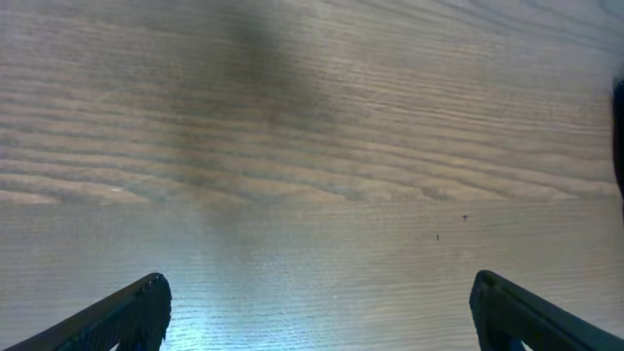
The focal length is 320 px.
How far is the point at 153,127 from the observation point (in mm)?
249

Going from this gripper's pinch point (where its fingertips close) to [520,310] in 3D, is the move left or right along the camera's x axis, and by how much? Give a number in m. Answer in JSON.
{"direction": "right", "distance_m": 0.046}

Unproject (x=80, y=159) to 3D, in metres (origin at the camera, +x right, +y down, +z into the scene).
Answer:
(-0.174, -0.012, 0.233)

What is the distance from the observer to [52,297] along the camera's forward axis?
217 mm

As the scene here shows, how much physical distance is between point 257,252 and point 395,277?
129mm

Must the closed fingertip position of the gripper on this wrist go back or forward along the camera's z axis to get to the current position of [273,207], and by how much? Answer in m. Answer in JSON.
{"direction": "forward", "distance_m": 0.173}

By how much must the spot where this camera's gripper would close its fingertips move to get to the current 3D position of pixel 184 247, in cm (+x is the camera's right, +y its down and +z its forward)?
(-10.0, 2.1, 15.0)

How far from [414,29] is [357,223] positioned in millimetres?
213

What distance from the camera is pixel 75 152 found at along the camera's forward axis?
0.762ft

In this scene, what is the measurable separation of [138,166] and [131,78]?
0.071 m

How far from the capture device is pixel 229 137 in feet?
0.869

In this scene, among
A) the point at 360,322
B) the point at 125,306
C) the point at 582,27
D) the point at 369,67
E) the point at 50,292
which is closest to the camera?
the point at 125,306

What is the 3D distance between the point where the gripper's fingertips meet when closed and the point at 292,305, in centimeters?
18.4

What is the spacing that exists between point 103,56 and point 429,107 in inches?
11.62

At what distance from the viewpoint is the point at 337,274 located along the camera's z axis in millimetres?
276

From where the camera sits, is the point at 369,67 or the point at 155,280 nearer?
the point at 155,280

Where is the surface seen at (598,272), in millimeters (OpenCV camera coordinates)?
(326, 111, 361)

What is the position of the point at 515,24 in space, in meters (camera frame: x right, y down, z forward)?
(0.239, -0.180, 0.374)

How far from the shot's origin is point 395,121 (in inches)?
12.27

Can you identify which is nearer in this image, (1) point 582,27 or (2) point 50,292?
(2) point 50,292

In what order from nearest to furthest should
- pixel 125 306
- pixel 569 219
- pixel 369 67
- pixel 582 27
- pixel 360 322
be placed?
pixel 125 306 → pixel 360 322 → pixel 369 67 → pixel 569 219 → pixel 582 27

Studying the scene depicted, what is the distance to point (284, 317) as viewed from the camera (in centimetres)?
25.9

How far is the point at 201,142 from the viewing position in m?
0.258

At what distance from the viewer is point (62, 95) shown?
235 millimetres

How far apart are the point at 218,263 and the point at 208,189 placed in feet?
0.196

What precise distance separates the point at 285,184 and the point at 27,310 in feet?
0.651

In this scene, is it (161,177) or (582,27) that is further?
(582,27)
